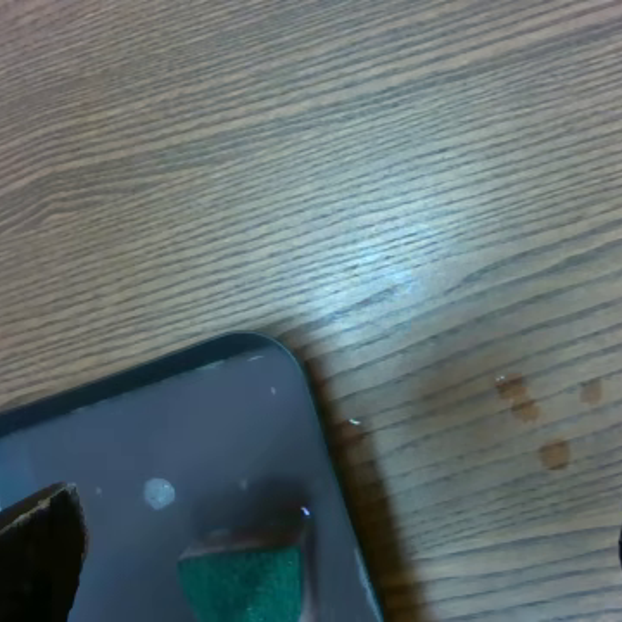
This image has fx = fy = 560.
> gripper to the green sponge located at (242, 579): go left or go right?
Left
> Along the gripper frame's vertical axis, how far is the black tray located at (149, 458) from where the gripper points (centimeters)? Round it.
10 cm down
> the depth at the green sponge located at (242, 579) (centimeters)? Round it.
23 cm
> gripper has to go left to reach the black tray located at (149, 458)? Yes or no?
Yes
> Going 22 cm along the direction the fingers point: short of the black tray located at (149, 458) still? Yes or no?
No
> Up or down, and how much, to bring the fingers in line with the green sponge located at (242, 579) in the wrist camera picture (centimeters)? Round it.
12 cm down
